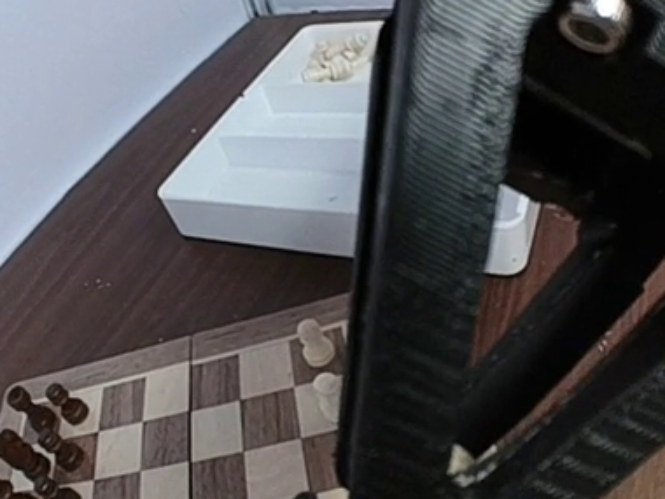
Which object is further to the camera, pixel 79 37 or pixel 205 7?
pixel 205 7

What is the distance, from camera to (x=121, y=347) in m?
0.384

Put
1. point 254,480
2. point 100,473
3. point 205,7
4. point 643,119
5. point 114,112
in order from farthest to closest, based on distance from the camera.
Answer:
point 205,7 → point 114,112 → point 100,473 → point 254,480 → point 643,119

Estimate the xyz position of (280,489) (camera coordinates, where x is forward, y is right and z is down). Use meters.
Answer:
(0.256, -0.024, 0.110)

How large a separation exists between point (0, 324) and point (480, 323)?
0.379 m

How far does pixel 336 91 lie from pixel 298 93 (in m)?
0.036

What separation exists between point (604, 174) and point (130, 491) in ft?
0.889

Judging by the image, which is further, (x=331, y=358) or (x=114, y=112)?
(x=114, y=112)

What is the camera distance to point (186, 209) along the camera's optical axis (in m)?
0.423

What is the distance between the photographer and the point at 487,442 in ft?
0.302

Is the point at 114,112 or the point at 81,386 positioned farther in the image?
the point at 114,112

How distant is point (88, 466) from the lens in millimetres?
290

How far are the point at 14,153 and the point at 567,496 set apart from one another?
1.962 feet

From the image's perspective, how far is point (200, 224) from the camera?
42.9cm

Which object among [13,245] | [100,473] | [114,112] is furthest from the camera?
[114,112]

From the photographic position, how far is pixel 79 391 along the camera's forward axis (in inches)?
13.02

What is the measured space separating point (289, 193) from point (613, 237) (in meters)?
0.366

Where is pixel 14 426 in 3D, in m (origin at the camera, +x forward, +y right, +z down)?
(0.324, -0.200, 0.112)

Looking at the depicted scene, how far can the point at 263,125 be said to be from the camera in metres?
0.525

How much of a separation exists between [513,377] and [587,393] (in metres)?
0.033

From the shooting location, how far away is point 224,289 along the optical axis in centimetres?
39.8

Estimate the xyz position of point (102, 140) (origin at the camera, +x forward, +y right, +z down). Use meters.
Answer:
(0.625, -0.261, -0.119)

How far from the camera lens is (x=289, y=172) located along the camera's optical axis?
18.51 inches
